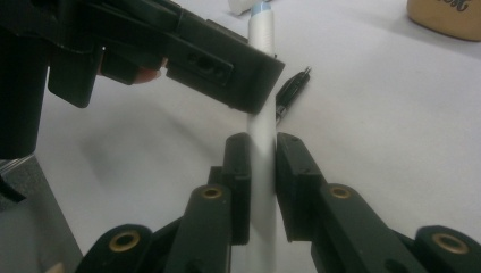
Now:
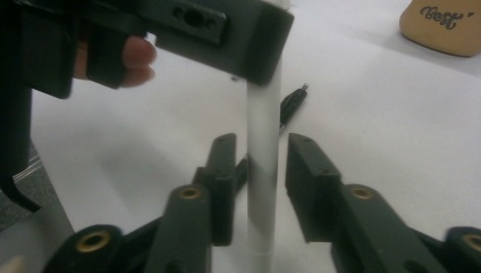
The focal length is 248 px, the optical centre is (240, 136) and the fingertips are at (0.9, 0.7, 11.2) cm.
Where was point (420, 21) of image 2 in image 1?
[429, 3]
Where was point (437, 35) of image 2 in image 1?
[446, 18]
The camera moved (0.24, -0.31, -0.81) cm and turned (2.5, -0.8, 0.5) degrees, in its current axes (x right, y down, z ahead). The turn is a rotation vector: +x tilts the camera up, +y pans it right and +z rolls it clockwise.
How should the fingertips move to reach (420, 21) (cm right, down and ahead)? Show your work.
Same point in image 1: (429, 3)
Lens distortion: small
Corrected for the turn = (429, 3) rotated by (-2.5, 0.8, -0.5) degrees = (429, 14)
Shift in x = 429 - 420 = 9 px, too small to triangulate
Depth ≈ 23.2 cm
Right of the camera ≈ 17.1 cm
Down from the camera ≈ -10.9 cm
Offset = (right, down, depth) - fingertips = (17.1, -10.9, 23.2) - (0.9, 0.7, 11.2) = (16.2, -11.6, 12.0) cm
Between the fingers? no
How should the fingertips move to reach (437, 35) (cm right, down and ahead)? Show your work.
Same point in image 1: (446, 18)
Lens distortion: small
Corrected for the turn = (446, 18) rotated by (-2.5, 0.8, -0.5) degrees = (447, 28)
Shift in x = 447 - 437 = 10 px
Pixels from centre = 447 - 240 = 207 px
Depth = (focal length * move right - pixels from centre * move ahead) / shift = (248 * 0.24 - 207 * (-0.81)) / 10 = (59.52 - (-167.67)) / 10 = 227.19 / 10 = 22.7 cm
Right of the camera ≈ 18.3 cm
Down from the camera ≈ -9.4 cm
Offset = (right, down, depth) - fingertips = (18.3, -9.4, 22.7) - (0.9, 0.7, 11.2) = (17.4, -10.1, 11.5) cm
Between the fingers? no
